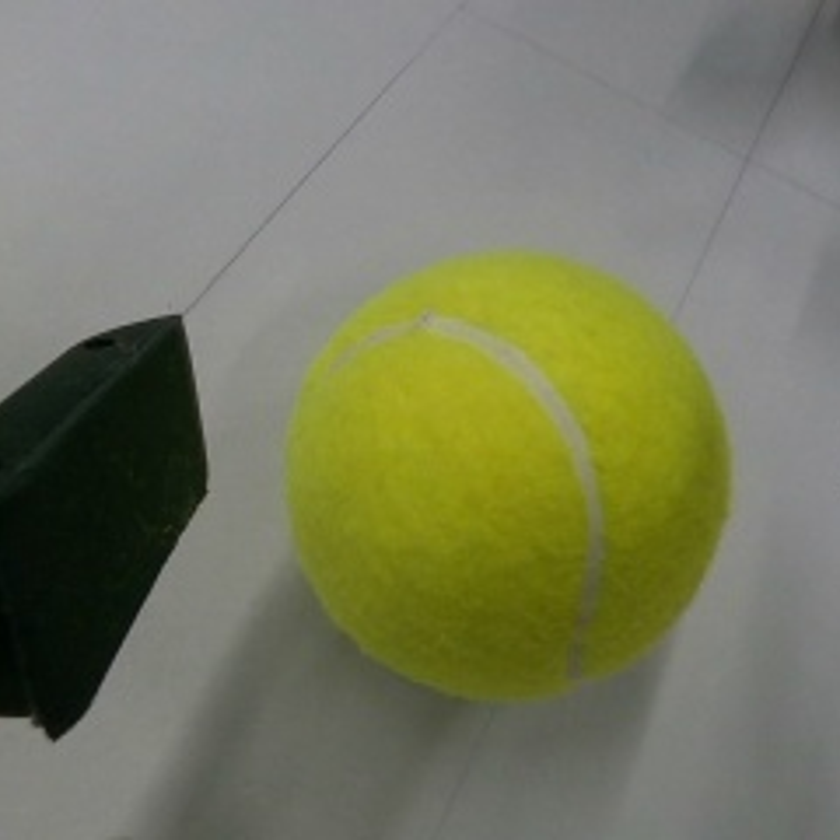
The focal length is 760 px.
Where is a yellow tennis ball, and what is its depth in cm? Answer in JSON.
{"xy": [512, 474], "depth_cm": 8.6}
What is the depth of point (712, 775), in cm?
13.4
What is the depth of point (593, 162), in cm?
19.9
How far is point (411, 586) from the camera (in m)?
0.090
